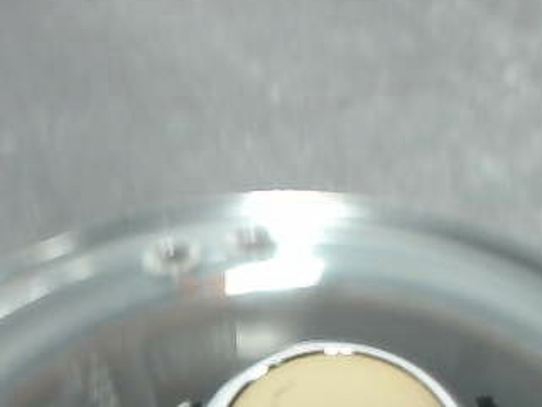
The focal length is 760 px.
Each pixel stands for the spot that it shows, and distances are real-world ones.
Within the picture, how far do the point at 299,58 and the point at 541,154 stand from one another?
0.545ft

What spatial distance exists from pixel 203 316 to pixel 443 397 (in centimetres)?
11.2

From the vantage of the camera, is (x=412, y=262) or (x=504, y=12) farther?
(x=504, y=12)

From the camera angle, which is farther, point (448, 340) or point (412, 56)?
point (412, 56)

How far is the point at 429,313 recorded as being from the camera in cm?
21.4

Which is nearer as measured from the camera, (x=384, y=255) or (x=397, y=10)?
(x=384, y=255)

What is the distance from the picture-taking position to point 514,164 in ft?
1.452

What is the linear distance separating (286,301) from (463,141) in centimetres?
27.2

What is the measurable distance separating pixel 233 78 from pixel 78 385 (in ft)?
1.066

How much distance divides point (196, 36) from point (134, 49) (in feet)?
0.136

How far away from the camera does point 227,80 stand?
19.42 inches

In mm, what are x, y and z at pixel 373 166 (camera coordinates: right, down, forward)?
(59, -22, 442)

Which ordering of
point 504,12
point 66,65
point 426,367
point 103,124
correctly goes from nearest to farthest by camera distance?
point 426,367, point 103,124, point 66,65, point 504,12

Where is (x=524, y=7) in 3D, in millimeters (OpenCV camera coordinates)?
(179, -138, 545)

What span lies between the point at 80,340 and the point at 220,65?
327mm

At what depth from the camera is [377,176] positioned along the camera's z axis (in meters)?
0.437

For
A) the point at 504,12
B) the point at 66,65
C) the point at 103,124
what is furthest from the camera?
the point at 504,12

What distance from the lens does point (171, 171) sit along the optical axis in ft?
1.442

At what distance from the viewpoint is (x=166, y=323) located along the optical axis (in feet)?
0.685

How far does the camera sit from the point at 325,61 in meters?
0.505

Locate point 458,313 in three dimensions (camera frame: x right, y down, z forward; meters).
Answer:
(0.053, 0.031, 0.213)

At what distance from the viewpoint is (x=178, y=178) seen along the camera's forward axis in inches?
17.19

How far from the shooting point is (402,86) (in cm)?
48.9
